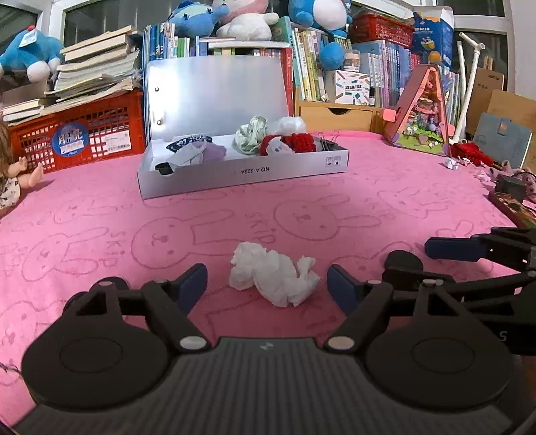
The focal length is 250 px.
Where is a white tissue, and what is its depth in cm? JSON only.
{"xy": [272, 272], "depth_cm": 14.5}
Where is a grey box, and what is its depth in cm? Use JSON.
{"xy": [209, 95], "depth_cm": 49.3}
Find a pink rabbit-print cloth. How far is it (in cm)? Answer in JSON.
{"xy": [86, 227], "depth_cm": 22.2}
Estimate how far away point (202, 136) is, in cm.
40.8
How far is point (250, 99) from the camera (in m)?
0.531
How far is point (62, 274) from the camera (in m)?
0.156
